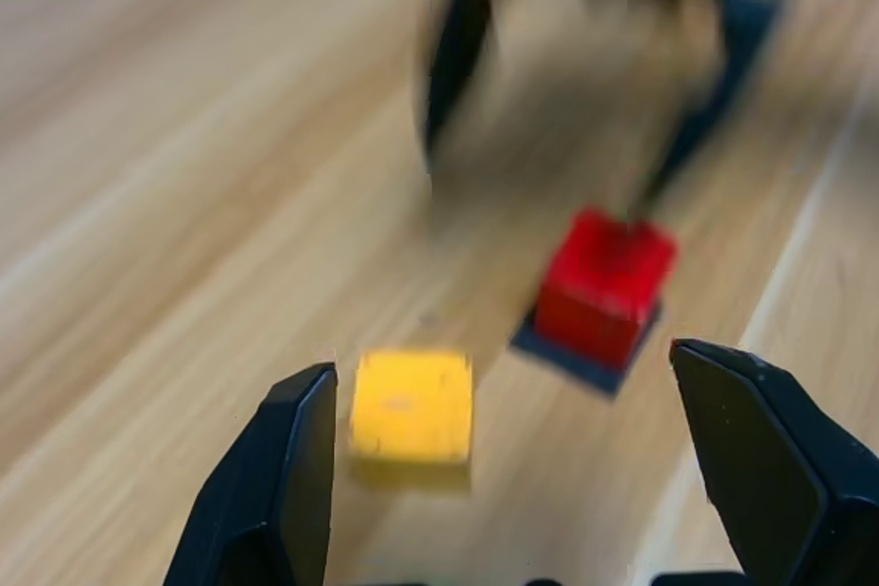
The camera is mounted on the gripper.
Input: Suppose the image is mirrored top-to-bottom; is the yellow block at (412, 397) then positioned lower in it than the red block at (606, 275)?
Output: no
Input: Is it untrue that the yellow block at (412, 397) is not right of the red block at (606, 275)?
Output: no
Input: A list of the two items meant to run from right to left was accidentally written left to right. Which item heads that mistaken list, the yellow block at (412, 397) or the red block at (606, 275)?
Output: the yellow block
